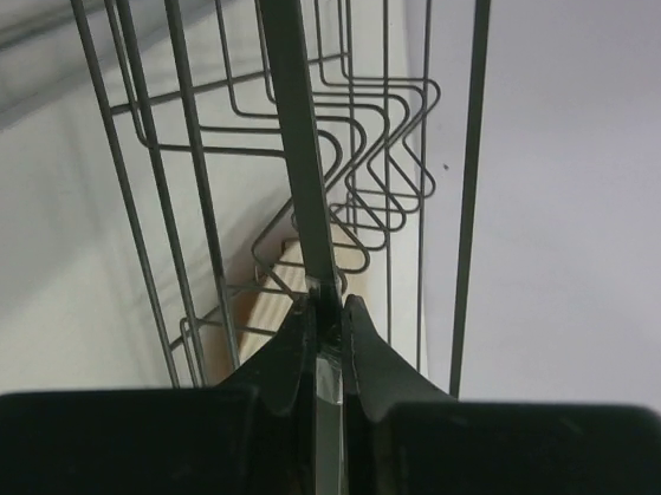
Taking depth into account, the surface at (572, 18) and the surface at (142, 340) are 0.411 metres apart.
Relative to the camera, the surface at (135, 15) sits at a depth of 0.201 metres.
The actual distance between the surface at (369, 219) and the surface at (585, 180) is close to 0.224 metres.
The 3D distance between the surface at (77, 180) and the surface at (525, 71) comes to 0.397 metres.
From the lens, the surface at (142, 340) is about 0.235 metres away.
